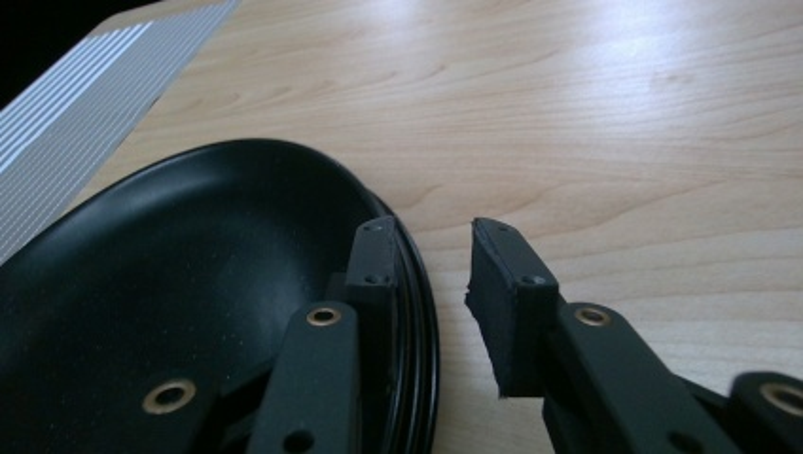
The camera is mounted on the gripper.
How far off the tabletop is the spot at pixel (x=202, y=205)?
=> 3.0 centimeters
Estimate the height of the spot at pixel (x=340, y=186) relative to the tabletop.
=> 3.7 centimeters
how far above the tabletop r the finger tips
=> 5.2 centimeters
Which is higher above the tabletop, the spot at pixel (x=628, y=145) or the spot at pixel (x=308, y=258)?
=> The spot at pixel (x=308, y=258)
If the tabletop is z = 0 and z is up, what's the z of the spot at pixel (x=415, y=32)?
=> 0.0 centimeters
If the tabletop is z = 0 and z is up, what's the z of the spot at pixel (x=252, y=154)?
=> 4.0 centimeters
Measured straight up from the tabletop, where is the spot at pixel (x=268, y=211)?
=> 2.7 centimeters
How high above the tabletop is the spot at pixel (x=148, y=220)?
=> 3.2 centimeters
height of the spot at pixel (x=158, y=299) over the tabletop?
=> 1.9 centimeters
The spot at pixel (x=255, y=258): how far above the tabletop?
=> 2.0 centimeters
